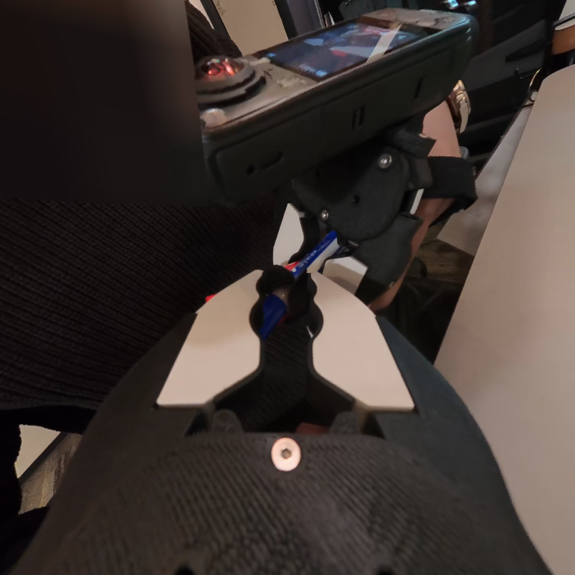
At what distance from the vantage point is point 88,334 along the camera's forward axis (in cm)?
16.3

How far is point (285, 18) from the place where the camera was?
1.828 ft

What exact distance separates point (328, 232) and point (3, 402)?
0.229 metres

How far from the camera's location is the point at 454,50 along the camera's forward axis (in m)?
0.083

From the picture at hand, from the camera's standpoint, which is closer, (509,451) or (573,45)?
(509,451)

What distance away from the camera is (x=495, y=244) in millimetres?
238

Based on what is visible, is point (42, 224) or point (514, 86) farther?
point (514, 86)

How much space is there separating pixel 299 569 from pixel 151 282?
0.625 ft

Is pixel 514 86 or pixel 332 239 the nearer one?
pixel 332 239

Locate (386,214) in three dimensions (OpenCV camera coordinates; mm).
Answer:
(47, -34, 113)

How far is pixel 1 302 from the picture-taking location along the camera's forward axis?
0.455 feet

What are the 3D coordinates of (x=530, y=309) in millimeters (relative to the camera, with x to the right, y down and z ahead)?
(187, 17, 186)

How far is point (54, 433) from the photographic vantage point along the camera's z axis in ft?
5.541

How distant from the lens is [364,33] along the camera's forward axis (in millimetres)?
85

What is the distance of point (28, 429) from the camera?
1.590 metres

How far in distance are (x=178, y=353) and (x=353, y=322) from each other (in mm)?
62

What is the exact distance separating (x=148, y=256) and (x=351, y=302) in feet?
0.525

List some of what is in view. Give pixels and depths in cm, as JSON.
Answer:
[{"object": "blue marker cap", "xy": [273, 314], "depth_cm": 13.1}]
